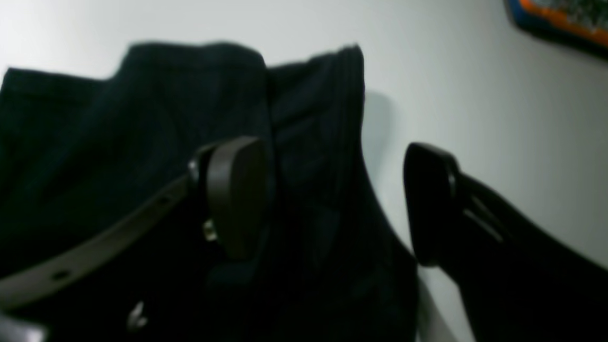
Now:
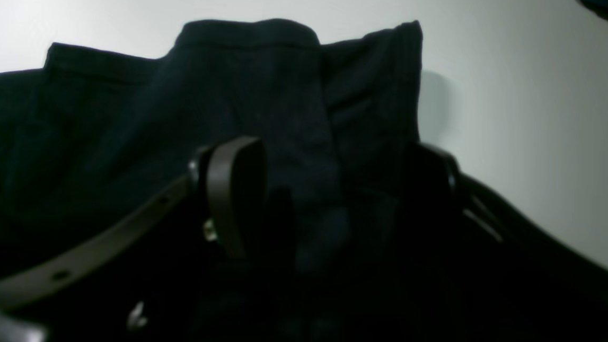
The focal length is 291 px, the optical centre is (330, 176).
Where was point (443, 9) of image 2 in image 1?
[387, 32]
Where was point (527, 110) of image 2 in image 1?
[465, 125]
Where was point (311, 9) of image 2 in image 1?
[260, 33]
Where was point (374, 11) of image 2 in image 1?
[321, 35]
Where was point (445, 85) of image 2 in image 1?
[387, 103]
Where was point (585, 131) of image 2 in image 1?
[519, 143]
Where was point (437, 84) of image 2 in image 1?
[379, 102]
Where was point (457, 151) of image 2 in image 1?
[399, 165]
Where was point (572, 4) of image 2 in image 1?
[507, 27]
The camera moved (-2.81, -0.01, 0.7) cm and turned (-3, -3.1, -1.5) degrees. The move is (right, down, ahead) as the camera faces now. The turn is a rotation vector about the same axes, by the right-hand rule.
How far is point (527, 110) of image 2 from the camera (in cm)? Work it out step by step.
Same point in image 1: (465, 125)
Lens distortion: small
With the camera's turn undone = (465, 125) rotated by (3, 3.1, 1.5) degrees = (488, 111)
Parallax in x = 488 - 527 = -39 px
Pixels from centre = 488 - 330 = 158 px
Depth = (focal length * move right - pixels from centre * move ahead) / parallax = (291 * (-2.81) - 158 * 0.7) / (-39) = (-817.71 - 110.6) / (-39) = -928.31 / (-39) = 23.8 cm
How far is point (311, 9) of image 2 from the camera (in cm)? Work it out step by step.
Same point in image 1: (260, 33)
Lens distortion: small
With the camera's turn undone = (260, 33) rotated by (3, 3.1, 1.5) degrees = (279, 14)
Parallax in x = 279 - 311 = -32 px
Pixels from centre = 279 - 330 = -51 px
Depth = (focal length * move right - pixels from centre * move ahead) / parallax = (291 * (-2.81) - (-51) * 0.7) / (-32) = (-817.71 - (-35.7)) / (-32) = -782.01 / (-32) = 24.4 cm
